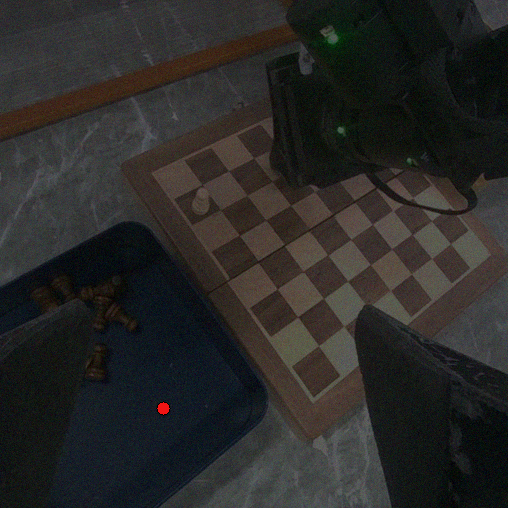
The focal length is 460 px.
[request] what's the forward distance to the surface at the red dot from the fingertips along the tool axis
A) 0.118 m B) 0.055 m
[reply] B)
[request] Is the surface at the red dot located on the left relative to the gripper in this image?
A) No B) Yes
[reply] B)
